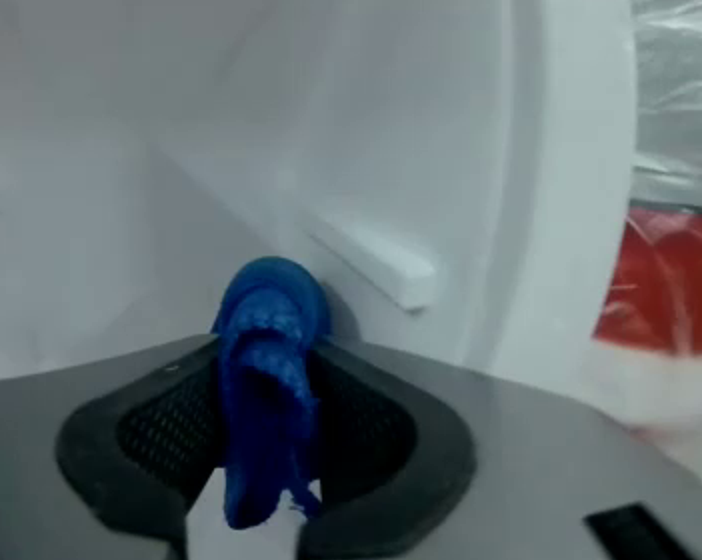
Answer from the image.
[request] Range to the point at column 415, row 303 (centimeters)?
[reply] 8.1 cm
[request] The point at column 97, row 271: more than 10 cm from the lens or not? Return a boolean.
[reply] true
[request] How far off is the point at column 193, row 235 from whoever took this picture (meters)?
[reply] 0.174 m
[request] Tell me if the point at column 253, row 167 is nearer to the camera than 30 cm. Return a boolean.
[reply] true
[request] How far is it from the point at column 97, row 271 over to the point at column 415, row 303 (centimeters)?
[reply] 19.6 cm
